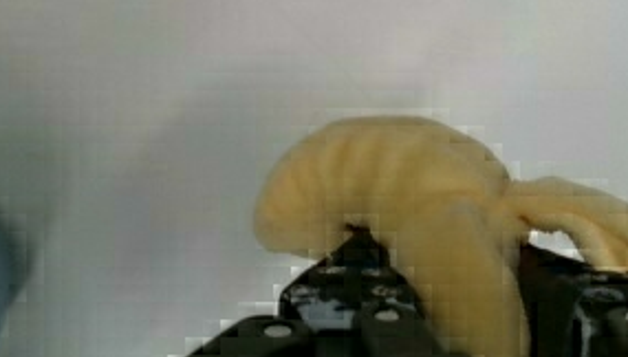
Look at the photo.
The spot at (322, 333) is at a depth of 11.4 cm.
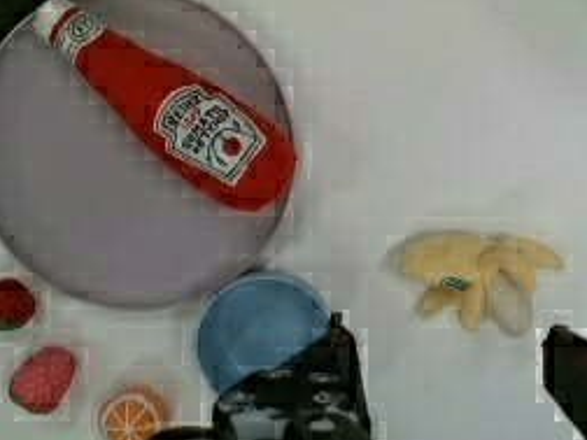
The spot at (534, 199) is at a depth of 57.9 cm.
